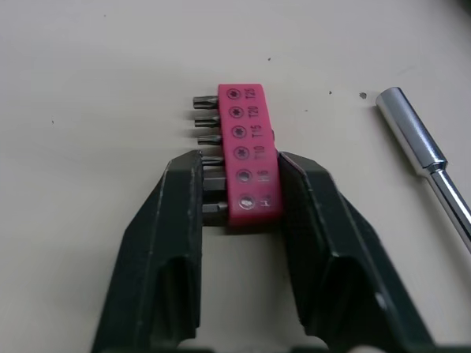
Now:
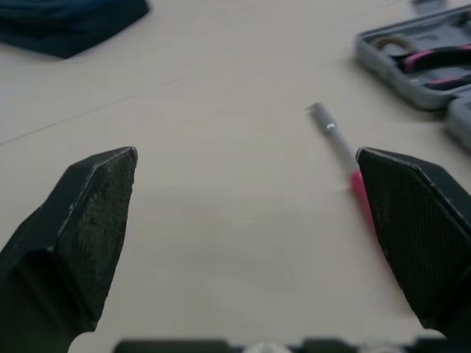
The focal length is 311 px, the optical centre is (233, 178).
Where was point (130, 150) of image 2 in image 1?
on the gripper
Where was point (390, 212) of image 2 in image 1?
on the gripper
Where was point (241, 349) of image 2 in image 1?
on the gripper
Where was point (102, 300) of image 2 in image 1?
on the gripper
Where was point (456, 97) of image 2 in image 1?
out of view
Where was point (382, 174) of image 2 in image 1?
on the gripper
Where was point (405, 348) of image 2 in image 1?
on the gripper
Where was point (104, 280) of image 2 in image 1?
on the gripper
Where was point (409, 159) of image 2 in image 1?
on the gripper
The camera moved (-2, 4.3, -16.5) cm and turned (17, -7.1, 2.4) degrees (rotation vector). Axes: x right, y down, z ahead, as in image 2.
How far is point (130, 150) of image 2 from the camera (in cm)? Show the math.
Match in image 1: it moves with the camera, so can't triangulate
Estimated depth ≈ 9.4 cm
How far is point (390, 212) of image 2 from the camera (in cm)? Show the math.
Match in image 1: it moves with the camera, so can't triangulate
Estimated depth ≈ 7.9 cm
